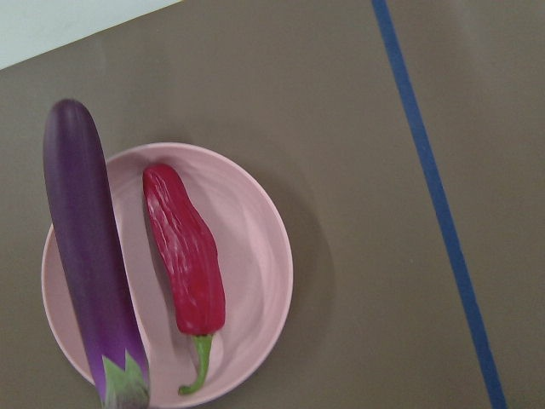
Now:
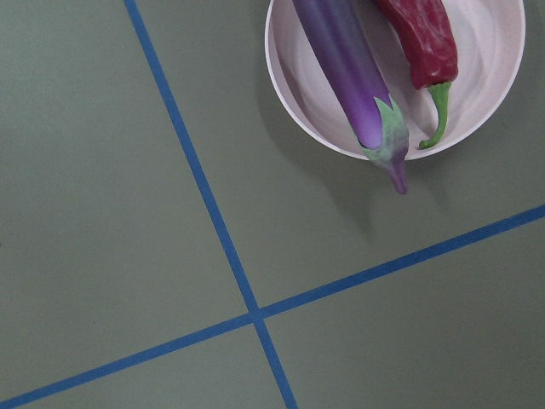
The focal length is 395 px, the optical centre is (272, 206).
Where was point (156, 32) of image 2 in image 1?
out of view
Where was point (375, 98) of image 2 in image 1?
[104, 357]
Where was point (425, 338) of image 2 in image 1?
out of view
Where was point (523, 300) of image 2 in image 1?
out of view
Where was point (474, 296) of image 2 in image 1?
out of view
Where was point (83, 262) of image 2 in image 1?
out of view
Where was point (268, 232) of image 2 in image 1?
out of view
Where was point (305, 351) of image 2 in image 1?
out of view
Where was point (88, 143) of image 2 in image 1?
out of view
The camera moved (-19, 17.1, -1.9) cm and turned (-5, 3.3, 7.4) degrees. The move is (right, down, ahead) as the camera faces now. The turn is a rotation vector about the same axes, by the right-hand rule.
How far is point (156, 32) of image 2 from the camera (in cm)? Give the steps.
Same point in image 1: out of view, so can't triangulate
Depth by eye: about 36.9 cm
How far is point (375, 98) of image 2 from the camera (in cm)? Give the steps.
Same point in image 1: (104, 357)
Lens distortion: small
Without the rotation = (104, 357) rotated by (5, -3.3, -7.4) degrees = (101, 343)
Disparity in x = 101 - 375 = -274 px
Pixels from centre = 101 - 272 = -171 px
Depth = (focal length * move right - pixels from centre * move ahead) / disparity = (395 * (-19) - (-171) * (-1.9)) / (-274) = (-7505 - 324.9) / (-274) = -7829.9 / (-274) = 28.6 cm
